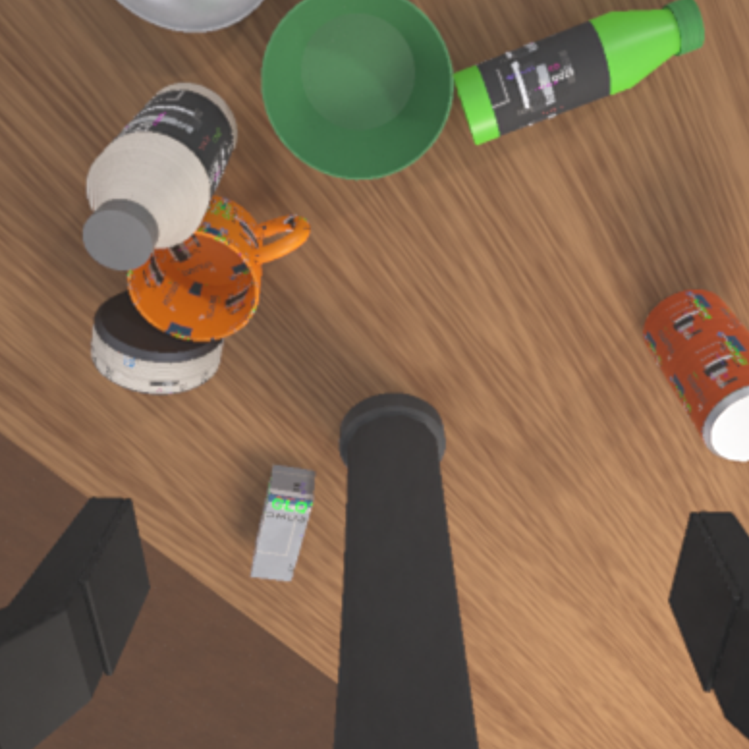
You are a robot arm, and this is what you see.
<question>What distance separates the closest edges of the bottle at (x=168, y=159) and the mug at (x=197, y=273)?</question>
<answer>1 cm</answer>
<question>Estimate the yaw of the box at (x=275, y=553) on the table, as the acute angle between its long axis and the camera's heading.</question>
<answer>15 deg</answer>
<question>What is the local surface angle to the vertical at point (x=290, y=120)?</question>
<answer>27 deg</answer>
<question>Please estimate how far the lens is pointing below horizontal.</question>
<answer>52 deg</answer>
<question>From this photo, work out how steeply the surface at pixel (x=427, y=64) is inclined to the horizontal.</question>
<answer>60 deg</answer>
